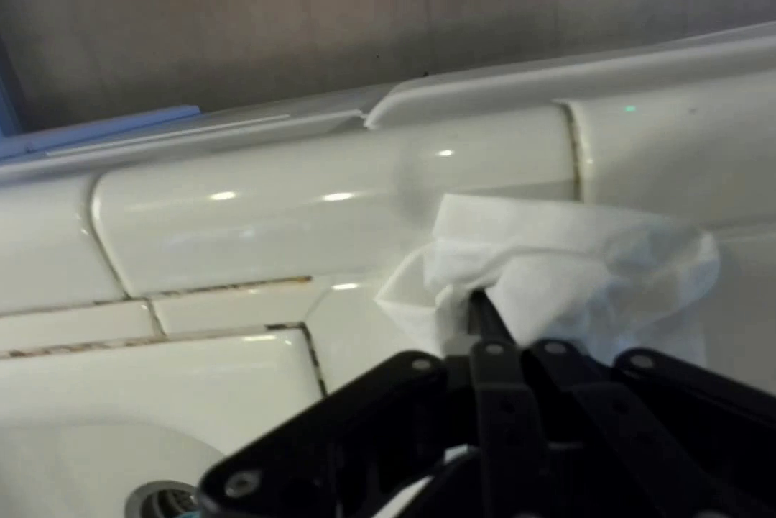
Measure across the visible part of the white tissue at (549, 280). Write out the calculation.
True size ≈ 9.4 cm
Opposite edges: (395, 271), (707, 291)
Size in the image = √((707 − 395)² + (291 − 271)²) = 313 px
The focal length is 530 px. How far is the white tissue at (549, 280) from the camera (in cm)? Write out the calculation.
Depth = focal length × true size / size in the image = 530 × 9.4 / 313 = 15.9 cm
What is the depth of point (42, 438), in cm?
49.3
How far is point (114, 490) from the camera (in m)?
0.523
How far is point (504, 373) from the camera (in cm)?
11.7
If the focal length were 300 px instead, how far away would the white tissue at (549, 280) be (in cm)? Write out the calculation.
Depth = focal length × true size / size in the image = 300 × 9.4 / 313 = 9.0 cm
